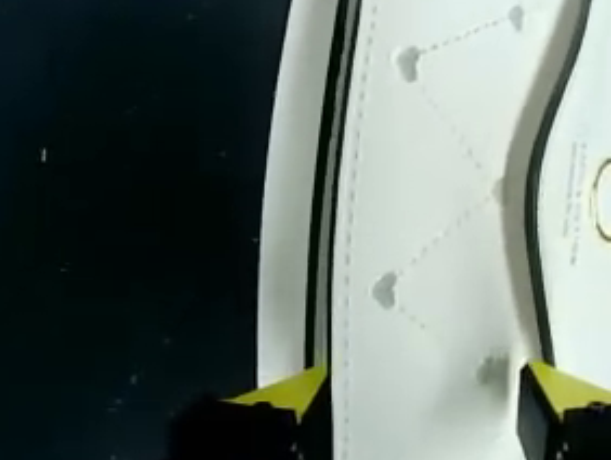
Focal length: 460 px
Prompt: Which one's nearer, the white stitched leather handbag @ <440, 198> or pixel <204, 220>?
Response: The white stitched leather handbag @ <440, 198>

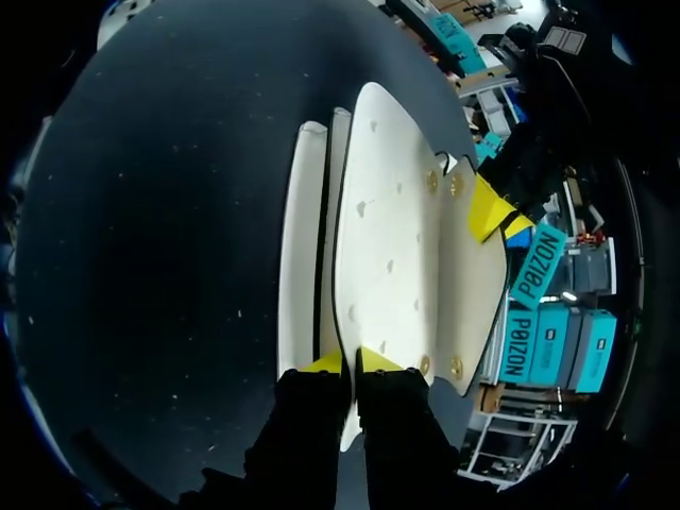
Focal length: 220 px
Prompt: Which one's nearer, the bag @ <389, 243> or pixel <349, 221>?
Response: Pixel <349, 221>

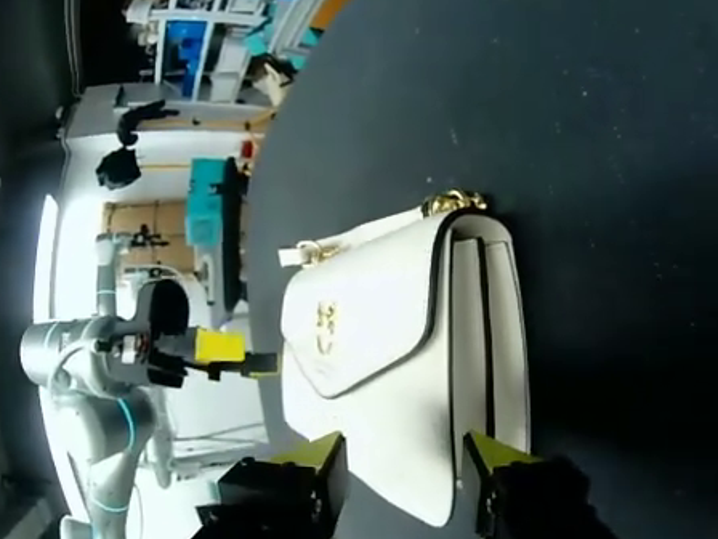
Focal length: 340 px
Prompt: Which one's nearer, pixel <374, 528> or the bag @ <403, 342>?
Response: The bag @ <403, 342>

